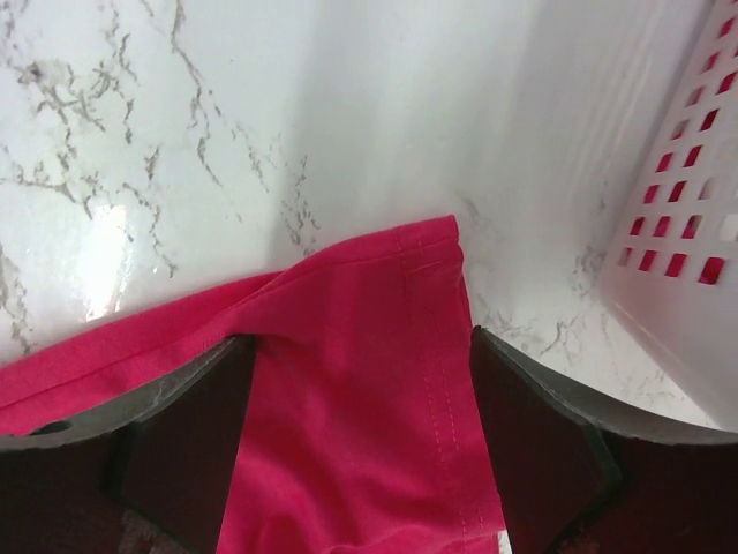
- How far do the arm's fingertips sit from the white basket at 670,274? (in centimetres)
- 9.2 cm.
